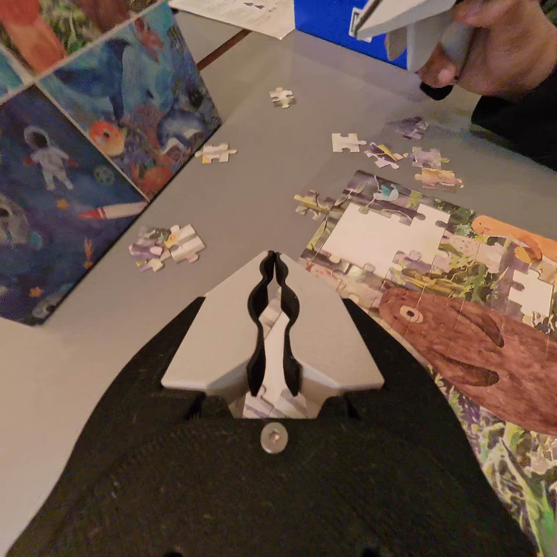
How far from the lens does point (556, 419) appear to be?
0.159 metres

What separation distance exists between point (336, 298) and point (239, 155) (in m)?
0.255

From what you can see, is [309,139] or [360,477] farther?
[309,139]

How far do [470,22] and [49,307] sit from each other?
407mm

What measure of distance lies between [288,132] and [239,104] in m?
0.094

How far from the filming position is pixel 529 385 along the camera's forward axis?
0.552ft

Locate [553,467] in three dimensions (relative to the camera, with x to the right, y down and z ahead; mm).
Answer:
(175, 120, 148)

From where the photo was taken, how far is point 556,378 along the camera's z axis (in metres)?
0.170

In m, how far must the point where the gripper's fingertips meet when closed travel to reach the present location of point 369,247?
0.113

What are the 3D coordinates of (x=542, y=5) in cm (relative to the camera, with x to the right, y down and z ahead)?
(52.0, -53.7, 46.0)

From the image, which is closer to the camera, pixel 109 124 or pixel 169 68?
pixel 109 124

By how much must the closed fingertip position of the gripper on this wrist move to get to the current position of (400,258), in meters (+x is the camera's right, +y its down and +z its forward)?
(0.113, -0.004, 0.063)

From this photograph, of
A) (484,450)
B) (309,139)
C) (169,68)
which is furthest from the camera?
(309,139)

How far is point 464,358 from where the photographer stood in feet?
0.582

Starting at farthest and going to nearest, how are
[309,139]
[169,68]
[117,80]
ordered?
[309,139] → [169,68] → [117,80]

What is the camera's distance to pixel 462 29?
0.204 m

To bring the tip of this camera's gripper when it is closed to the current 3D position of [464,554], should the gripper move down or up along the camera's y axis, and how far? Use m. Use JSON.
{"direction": "down", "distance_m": 0.058}

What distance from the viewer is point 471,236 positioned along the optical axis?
22.4 centimetres

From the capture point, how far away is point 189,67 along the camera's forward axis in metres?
0.254

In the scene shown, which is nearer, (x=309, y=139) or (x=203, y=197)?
(x=203, y=197)

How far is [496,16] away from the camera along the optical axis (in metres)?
0.174

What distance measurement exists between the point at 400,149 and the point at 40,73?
33.4 centimetres

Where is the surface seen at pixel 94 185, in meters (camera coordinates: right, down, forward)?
(-0.163, -0.083, 0.207)

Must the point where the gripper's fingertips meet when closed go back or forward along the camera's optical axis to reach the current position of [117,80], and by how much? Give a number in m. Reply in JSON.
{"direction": "forward", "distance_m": 0.051}

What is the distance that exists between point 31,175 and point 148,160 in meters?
0.094

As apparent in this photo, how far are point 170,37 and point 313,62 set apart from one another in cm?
23.6

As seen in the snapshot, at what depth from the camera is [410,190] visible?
25.1cm
